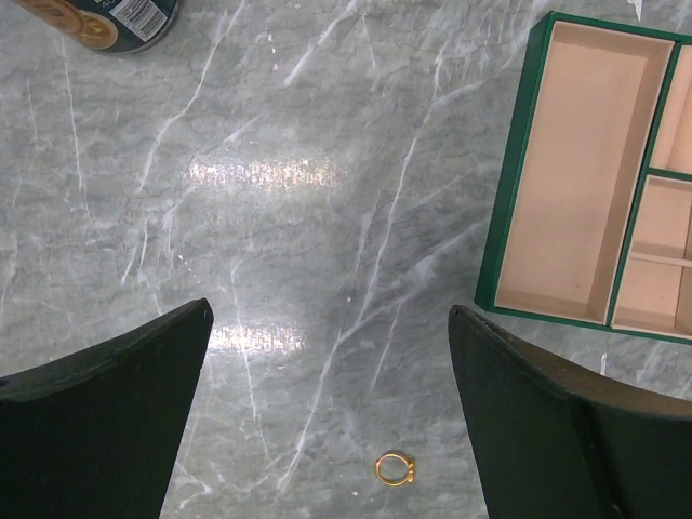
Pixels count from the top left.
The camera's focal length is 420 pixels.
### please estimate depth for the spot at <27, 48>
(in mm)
232 millimeters

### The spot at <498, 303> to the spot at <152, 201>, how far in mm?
204 millimeters

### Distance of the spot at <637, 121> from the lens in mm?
226 millimeters

